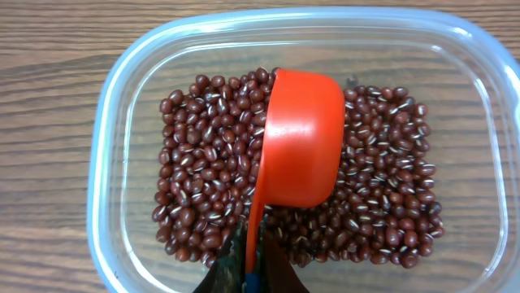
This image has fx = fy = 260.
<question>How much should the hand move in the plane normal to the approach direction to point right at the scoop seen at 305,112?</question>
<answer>2 centimetres to the right, then 4 centimetres up.</answer>
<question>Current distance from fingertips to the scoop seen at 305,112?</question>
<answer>5 centimetres.</answer>
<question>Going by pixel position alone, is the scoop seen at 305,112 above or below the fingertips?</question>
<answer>Above.</answer>
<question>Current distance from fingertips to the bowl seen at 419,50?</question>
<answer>17 centimetres.</answer>
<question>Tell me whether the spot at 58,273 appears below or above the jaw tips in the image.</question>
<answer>Below.</answer>
